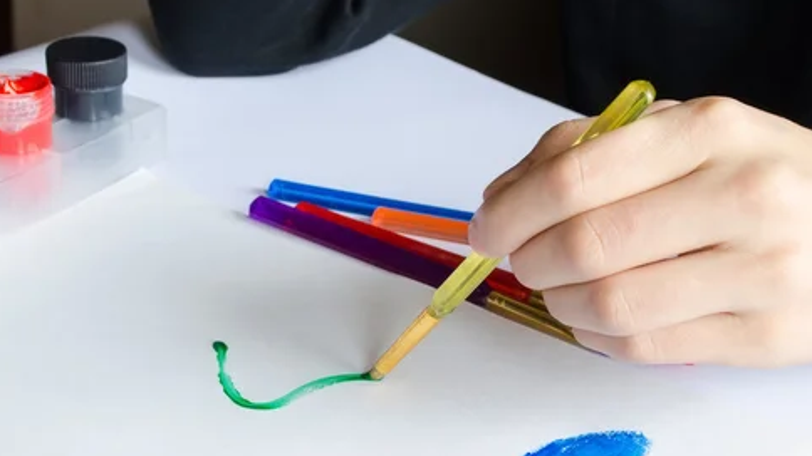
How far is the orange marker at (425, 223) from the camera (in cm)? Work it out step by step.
Edge pixels: (371, 216), (468, 233)
True size across the view ≈ 5.3 cm
Size in the image = √((468 - 371)² + (233 - 216)²) = 98 px
Focal length ≈ 1280 px
Depth = focal length · true size / size in the image = 1280 · 5.3 / 98 = 69.2 cm
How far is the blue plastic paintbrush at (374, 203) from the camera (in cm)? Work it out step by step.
Edge pixels: (267, 187), (470, 221)
True size across the view ≈ 11.3 cm
Size in the image = √((470 - 267)² + (221 - 187)²) = 206 px
Depth = focal length · true size / size in the image = 1280 · 11.3 / 206 = 70.2 cm
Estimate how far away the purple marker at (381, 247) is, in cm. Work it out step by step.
Edge pixels: (249, 203), (491, 293)
True size across the view ≈ 13.4 cm
Size in the image = √((491 - 249)² + (293 - 203)²) = 258 px
Depth = focal length · true size / size in the image = 1280 · 13.4 / 258 = 66.5 cm
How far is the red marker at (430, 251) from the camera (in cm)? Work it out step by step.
Edge pixels: (301, 201), (543, 301)
True size across the view ≈ 13.6 cm
Size in the image = √((543 - 301)² + (301 - 201)²) = 262 px
Depth = focal length · true size / size in the image = 1280 · 13.6 / 262 = 66.4 cm
